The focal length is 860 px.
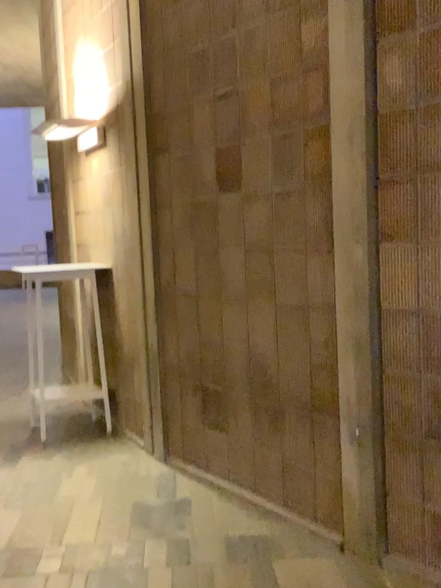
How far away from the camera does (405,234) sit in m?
3.27

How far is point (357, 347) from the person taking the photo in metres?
3.48

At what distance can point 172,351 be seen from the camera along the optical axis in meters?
4.94

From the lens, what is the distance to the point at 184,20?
4.53 metres

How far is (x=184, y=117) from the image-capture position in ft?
15.1

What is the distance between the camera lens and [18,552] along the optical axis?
12.6 ft

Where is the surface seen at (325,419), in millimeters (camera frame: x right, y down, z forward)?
(455, 545, 3730)

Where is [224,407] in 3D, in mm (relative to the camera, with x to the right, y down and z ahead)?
(21, 592, 4473)

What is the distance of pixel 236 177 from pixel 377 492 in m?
1.64

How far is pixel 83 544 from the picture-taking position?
155 inches

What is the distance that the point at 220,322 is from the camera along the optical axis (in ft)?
14.5

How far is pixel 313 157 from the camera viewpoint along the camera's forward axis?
3664 mm

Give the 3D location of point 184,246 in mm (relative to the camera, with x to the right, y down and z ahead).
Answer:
(-198, -260, 4684)

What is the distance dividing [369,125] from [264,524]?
1968mm
